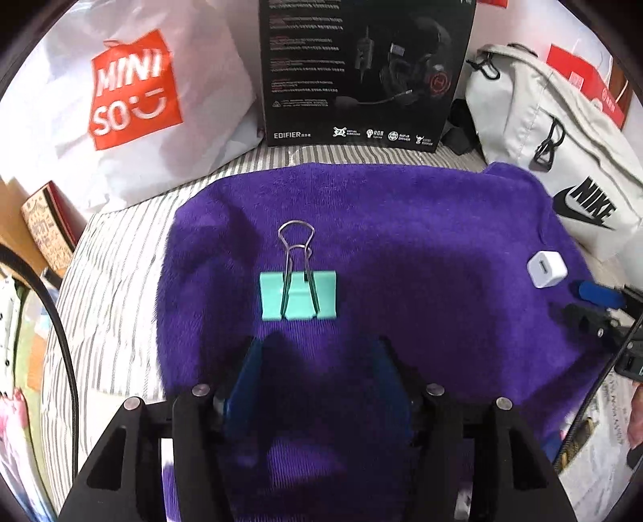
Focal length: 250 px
For pixel (159, 191) and pixel (232, 194), how much farther from the camera is the first? Reply in plain English.
Answer:
Close to 43 mm.
Roughly how far is pixel (333, 331) from pixel (147, 344) in the actual scene? Reply in plain English.
Answer:
Estimated: 124 mm.
Estimate the distance from the camera to pixel (333, 331). Reply in plain English.
Answer:
Pixel (333, 331) sits about 136 mm away.
Checking: how far is pixel (518, 328) from my camera right now? Reply in plain English.
Answer:
Approximately 136 mm.
distance camera pixel (504, 374)
Reply in plain English.
Answer:
Around 120 mm.
